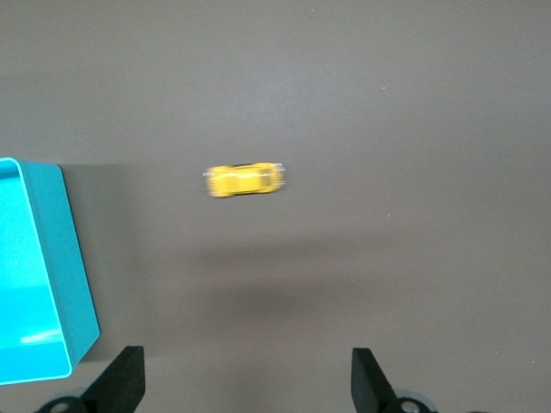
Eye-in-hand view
### Forward distance along the approach axis, fingertips to the yellow beetle car seen at column 264, row 177?
39.2 cm

### Which direction, up or down in its own view, must the hand go to point right at the yellow beetle car seen at column 264, row 177?
up

